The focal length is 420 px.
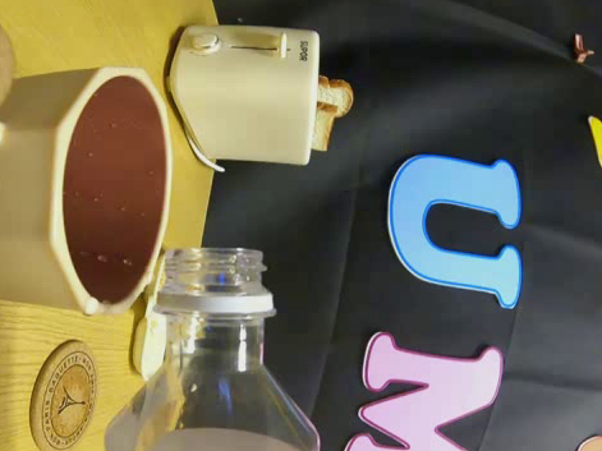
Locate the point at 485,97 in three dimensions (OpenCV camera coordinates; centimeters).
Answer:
(44.9, -37.3, 90.0)

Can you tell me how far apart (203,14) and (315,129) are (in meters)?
0.298

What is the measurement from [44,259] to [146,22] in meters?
0.385

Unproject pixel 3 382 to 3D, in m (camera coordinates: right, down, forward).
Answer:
(-0.160, 0.091, 0.169)

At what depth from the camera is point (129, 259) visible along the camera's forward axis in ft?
0.429

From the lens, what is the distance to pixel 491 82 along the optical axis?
3.015 ft

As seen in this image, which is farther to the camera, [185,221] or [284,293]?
[284,293]

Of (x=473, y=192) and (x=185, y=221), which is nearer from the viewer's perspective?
(x=185, y=221)

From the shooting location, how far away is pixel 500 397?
0.707 meters

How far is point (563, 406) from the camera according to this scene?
0.714 m

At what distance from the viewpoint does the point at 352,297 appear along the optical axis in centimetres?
73.7

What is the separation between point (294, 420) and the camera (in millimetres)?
98

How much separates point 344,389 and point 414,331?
6.93 inches

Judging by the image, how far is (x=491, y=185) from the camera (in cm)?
82.9

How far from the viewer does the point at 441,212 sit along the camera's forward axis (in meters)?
0.799

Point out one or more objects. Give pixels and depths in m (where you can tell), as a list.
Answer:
- round coaster (63, 397): 0.215 m
- white toaster (246, 93): 0.429 m
- cream cup (1, 188)

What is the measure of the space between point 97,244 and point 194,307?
0.061 metres

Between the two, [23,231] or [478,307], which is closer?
[23,231]
